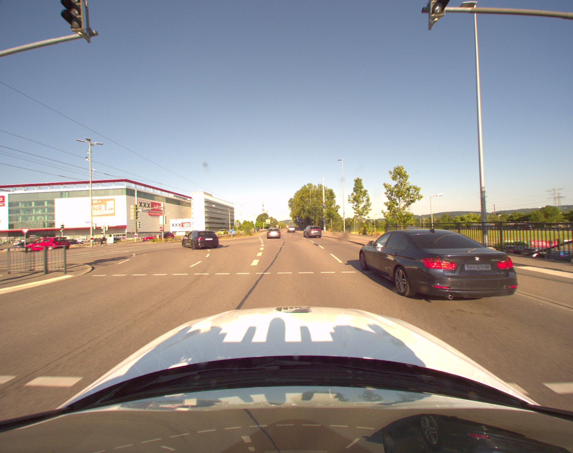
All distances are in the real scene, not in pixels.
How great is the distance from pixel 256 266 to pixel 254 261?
3.82 feet

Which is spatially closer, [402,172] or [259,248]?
[259,248]

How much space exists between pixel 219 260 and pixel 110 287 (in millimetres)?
4704

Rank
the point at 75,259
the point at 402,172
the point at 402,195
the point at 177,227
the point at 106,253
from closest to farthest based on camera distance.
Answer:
the point at 75,259 → the point at 106,253 → the point at 402,172 → the point at 402,195 → the point at 177,227

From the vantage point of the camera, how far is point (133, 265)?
9686mm

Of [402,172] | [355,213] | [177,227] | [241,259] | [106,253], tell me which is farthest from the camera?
[177,227]

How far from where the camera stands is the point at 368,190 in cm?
3186

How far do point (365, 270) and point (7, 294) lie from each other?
993cm

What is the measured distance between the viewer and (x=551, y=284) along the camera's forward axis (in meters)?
5.02

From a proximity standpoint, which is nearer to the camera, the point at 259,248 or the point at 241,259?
the point at 241,259

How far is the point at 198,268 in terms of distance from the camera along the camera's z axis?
843 cm

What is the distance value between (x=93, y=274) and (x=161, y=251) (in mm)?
7763

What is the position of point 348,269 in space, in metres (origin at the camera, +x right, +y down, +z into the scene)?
(2.03, 1.52, 7.52)

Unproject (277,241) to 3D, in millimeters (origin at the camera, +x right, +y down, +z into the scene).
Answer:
(-1410, 1714, 23427)

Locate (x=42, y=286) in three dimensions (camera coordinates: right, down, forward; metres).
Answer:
(-7.19, 1.76, 6.22)

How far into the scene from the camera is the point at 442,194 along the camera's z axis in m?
22.9

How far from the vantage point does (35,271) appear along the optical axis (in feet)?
26.7

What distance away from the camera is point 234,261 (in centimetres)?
987

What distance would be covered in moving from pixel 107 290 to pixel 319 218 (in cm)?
5510

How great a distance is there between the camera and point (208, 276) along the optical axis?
7.03m

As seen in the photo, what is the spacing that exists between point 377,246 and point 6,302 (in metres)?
9.11

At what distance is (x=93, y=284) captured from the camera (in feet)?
21.0
